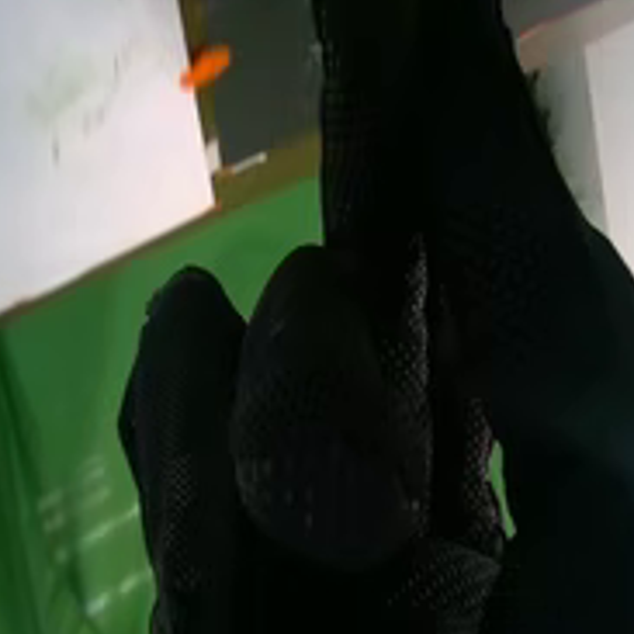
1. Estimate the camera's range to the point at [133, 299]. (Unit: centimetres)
122.8 centimetres
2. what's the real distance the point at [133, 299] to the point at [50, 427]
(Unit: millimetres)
331 millimetres
